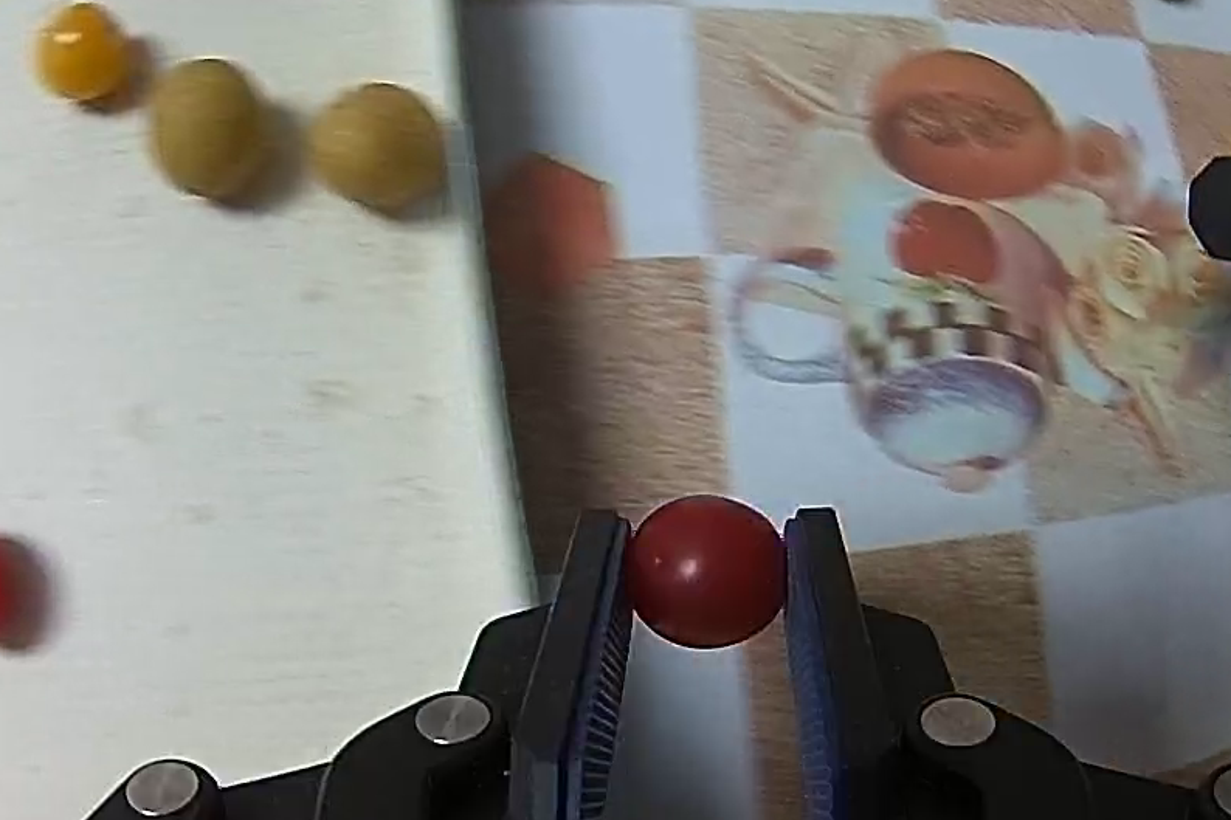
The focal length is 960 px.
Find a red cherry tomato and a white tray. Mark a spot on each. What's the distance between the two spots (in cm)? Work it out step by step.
Red cherry tomato: pixel (704, 571), depth ≈ 11.0 cm
White tray: pixel (112, 413), depth ≈ 16.2 cm
Gap across the image ≈ 11.8 cm
Depth gap = 16.2 - 11.0 = 5.2 cm
Distance = sqrt(gap across the image^2 + depth gap^2) = sqrt(11.8^2 + 5.2^2) = 12.9 cm
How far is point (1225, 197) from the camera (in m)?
0.150
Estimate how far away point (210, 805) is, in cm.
6.6
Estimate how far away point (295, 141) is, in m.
0.188
